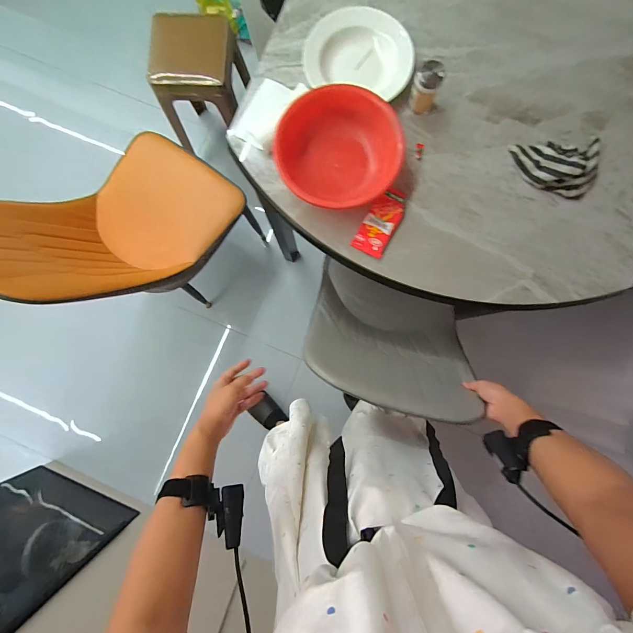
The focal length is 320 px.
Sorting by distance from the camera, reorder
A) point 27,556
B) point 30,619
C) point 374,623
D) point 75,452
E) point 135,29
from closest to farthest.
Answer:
point 374,623, point 30,619, point 27,556, point 75,452, point 135,29

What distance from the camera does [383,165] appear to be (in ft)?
1.930

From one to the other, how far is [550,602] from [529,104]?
0.771 metres

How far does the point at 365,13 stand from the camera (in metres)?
0.589

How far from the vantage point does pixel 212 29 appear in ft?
3.082

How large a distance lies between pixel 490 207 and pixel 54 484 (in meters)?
1.695

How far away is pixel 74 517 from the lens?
1.183 m

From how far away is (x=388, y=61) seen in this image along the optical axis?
2.015ft

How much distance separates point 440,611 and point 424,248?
539 mm

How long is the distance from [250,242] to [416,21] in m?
0.869

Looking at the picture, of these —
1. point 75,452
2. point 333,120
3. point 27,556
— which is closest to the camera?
point 333,120

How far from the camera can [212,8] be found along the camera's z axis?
1270mm

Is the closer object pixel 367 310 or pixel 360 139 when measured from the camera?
pixel 360 139

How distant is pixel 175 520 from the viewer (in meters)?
0.351

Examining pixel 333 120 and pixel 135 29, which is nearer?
pixel 333 120

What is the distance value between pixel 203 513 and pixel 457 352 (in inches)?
25.15

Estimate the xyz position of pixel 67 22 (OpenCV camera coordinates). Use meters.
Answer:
(-1.346, -1.590, 1.706)

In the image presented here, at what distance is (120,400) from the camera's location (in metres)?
1.693

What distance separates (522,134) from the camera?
612 millimetres

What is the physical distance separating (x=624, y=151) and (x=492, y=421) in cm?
58.7

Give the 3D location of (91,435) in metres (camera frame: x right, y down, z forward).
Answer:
(-1.159, 0.614, 1.626)

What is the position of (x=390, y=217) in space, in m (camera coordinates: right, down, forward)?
(0.142, -0.190, 0.608)

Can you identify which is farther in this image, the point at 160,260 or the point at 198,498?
the point at 160,260
